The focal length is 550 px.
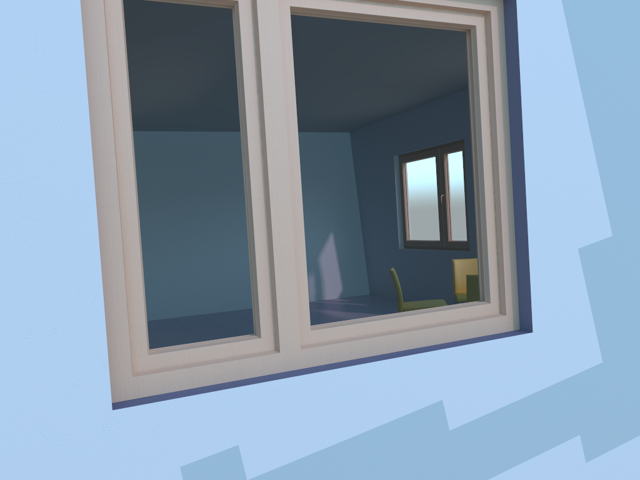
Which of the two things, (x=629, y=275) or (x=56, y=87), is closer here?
(x=56, y=87)

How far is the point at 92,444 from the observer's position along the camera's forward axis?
145 centimetres

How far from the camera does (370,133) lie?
26.3ft

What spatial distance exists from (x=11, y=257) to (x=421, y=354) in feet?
4.13

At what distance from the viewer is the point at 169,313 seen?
7.35 meters

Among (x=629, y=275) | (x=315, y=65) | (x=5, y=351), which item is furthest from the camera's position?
(x=315, y=65)

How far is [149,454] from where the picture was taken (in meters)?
1.51

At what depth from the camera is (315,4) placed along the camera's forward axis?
1797mm

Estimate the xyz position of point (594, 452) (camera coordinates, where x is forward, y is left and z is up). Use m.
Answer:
(2.20, -1.09, -0.84)

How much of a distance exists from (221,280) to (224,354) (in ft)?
19.7

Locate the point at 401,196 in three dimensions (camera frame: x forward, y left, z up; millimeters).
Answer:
(7483, -1101, 586)

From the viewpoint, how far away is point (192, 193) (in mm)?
7519

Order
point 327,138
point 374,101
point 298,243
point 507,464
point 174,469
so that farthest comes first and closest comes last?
point 327,138 → point 374,101 → point 507,464 → point 298,243 → point 174,469

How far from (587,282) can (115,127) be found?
1.80m

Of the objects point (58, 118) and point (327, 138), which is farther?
point (327, 138)

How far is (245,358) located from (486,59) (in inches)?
55.1

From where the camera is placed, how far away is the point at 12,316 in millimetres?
1375

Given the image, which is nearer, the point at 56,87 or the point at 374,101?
the point at 56,87

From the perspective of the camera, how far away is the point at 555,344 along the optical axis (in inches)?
83.1

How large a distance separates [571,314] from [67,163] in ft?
6.03

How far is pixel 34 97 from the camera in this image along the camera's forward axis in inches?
54.7

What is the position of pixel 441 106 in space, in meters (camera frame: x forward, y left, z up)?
(6.46, -1.42, 1.56)

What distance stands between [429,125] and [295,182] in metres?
5.26
